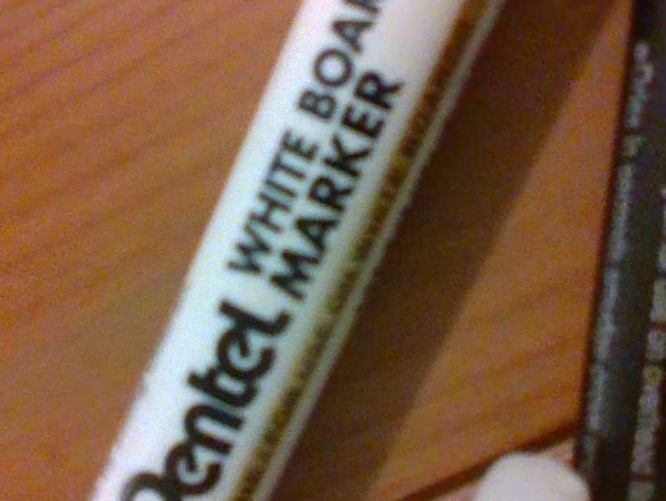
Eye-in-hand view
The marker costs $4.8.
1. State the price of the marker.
The marker costs $4.8.
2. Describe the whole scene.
A white Pentel white board marker lies diagonally across a brown wood-grain surface, in a blurry close-up. A dark object with small pale print runs along the right edge, and a rounded white object shows at the bottom right.
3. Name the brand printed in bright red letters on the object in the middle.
The letters are black; it says Pentel.
4. Point (161,160) vs the white marker at (276,270), which is nearer the lens? Reply in plain English.
I'd say the white marker at (276,270).
5. Based on this photo, what's the distance between the white marker at (276,270) and point (57,388)? Use centimetres. Reply in plain English.
Close to 7.6 centimetres.
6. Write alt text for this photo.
A blurry close-up of a white Pentel white board marker on a brown wood-grain surface.
